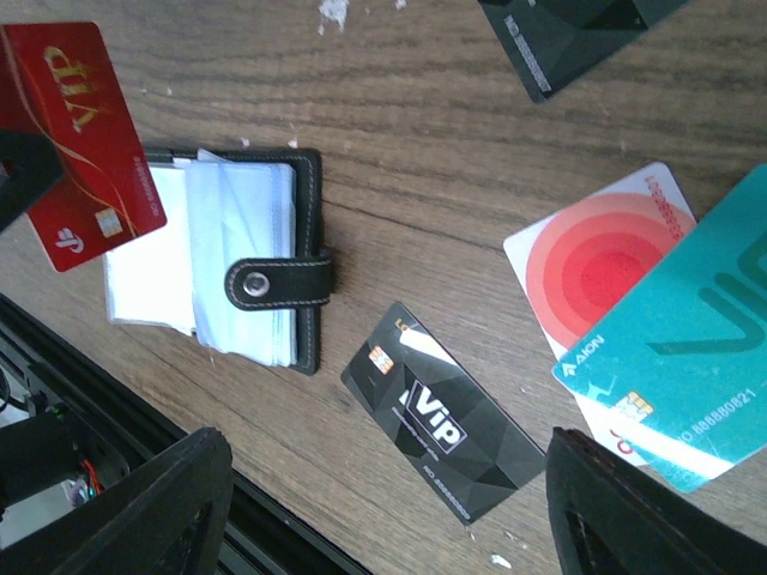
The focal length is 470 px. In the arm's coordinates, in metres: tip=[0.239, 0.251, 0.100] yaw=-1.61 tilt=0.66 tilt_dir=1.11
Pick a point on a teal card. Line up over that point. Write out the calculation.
Teal card: at (684, 361)
Where the gripper would land: (531, 347)
Offset right in the image ≈ 0.046 m
Offset up in the image ≈ 0.005 m (measured in the arm's xy plane; from this camera angle, the point appears below the landing spot)
Image right, in the arm's axes = (cos(yaw), sin(yaw)) = (cos(-1.61), sin(-1.61)) = (-0.039, -0.999)
Image up, in the arm's axes = (-sin(yaw), cos(yaw)) = (0.999, -0.039)
Move = offset right · image right + offset up · image up = 0.046 · (-0.039, -0.999) + 0.005 · (0.999, -0.039) = (0.003, -0.046) m
New position = tip + move = (0.239, 0.251) + (0.003, -0.046) = (0.242, 0.205) m
Distance to move = √(0.003² + (-0.046)²) = 0.046 m
Already lined up (within 0.02 m)? 0.046 ≥ 0.02, so no
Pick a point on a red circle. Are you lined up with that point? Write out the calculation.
Red circle: at (601, 258)
Where the gripper would land: (531, 347)
Offset right in the image ≈ 0.021 m
Offset up in the image ≈ 0.034 m
Image right, in the arm's axes = (cos(yaw), sin(yaw)) = (cos(-1.61), sin(-1.61)) = (-0.039, -0.999)
Image up, in the arm's axes = (-sin(yaw), cos(yaw)) = (0.999, -0.039)
Move = offset right · image right + offset up · image up = 0.021 · (-0.039, -0.999) + 0.034 · (0.999, -0.039) = (0.033, -0.022) m
New position = tip + move = (0.239, 0.251) + (0.033, -0.022) = (0.272, 0.229) m
Distance to move = √(0.033² + (-0.022)²) = 0.040 m
Lined up (within 0.02 m)? 0.040 ≥ 0.02, so no
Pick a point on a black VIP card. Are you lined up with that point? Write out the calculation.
Black VIP card: at (438, 425)
Where the gripper would land: (531, 347)
Offset right in the image ≈ -0.037 m
Offset up in the image ≈ -0.040 m
Image right, in the arm's axes = (cos(yaw), sin(yaw)) = (cos(-1.61), sin(-1.61)) = (-0.039, -0.999)
Image up, in the arm's axes = (-sin(yaw), cos(yaw)) = (0.999, -0.039)
Move = offset right · image right + offset up · image up = -0.037 · (-0.039, -0.999) + (-0.040) · (0.999, -0.039) = (-0.039, 0.039) m
New position = tip + move = (0.239, 0.251) + (-0.039, 0.039) = (0.200, 0.290) m
Distance to move = √((-0.039)² + 0.039²) = 0.055 m
Lined up (within 0.02 m)? 0.055 ≥ 0.02, so no
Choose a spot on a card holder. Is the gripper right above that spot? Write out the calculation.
Card holder: at (204, 258)
Where the gripper would land: (531, 347)
Offset right in the image ≈ -0.164 m
Offset up in the image ≈ 0.023 m
Image right, in the arm's axes = (cos(yaw), sin(yaw)) = (cos(-1.61), sin(-1.61)) = (-0.039, -0.999)
Image up, in the arm's axes = (-sin(yaw), cos(yaw)) = (0.999, -0.039)
Move = offset right · image right + offset up · image up = -0.164 · (-0.039, -0.999) + 0.023 · (0.999, -0.039) = (0.029, 0.163) m
New position = tip + move = (0.239, 0.251) + (0.029, 0.163) = (0.268, 0.414) m
Distance to move = √(0.029² + 0.163²) = 0.166 m
Lined up (within 0.02 m)? 0.166 ≥ 0.02, so no
